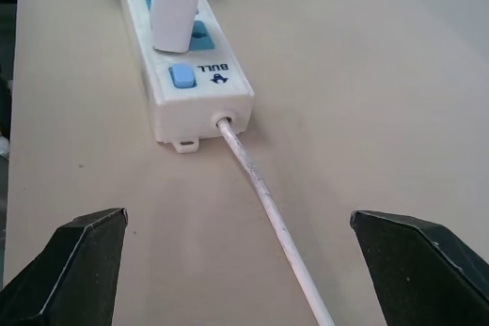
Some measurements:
Width of the small blue switch greater than 0.03 m? True or false?
Answer: False
Estimate the camera's range to the small blue switch. (Unit: m)
Answer: 0.209 m
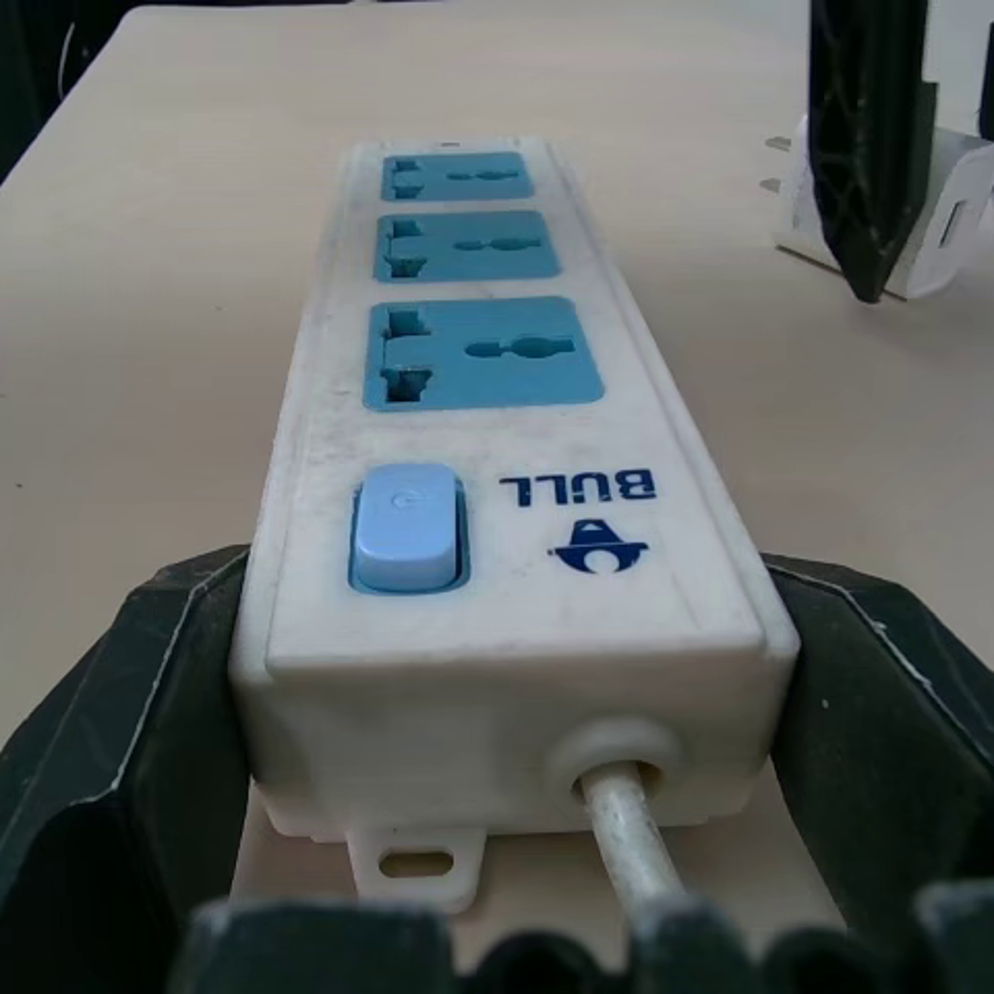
Estimate the camera's range to the pale blue switch. (Unit: m)
Answer: 0.083 m
